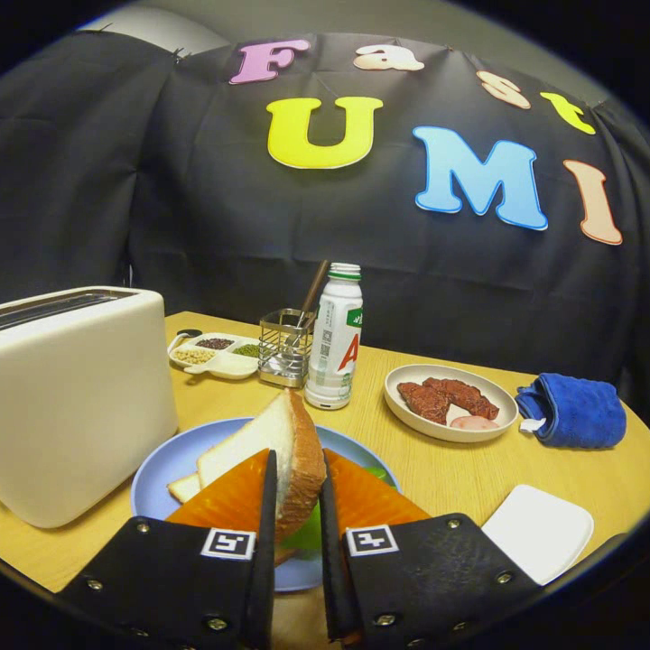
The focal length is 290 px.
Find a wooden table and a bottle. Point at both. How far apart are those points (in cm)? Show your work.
Wooden table: pixel (451, 469), depth ≈ 24.4 cm
Bottle: pixel (335, 338), depth ≈ 34.3 cm
Difference across the image ≈ 20.1 cm
Depth difference = 34.3 - 24.4 = 9.9 cm
Straight-line distance = sqrt(difference across the image^2 + depth difference^2) = sqrt(20.1^2 + 9.9^2) = 22.4 cm
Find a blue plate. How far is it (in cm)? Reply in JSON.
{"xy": [162, 469], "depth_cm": 19.1}
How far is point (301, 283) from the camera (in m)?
0.688
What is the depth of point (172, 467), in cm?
20.1
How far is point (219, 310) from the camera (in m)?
0.769
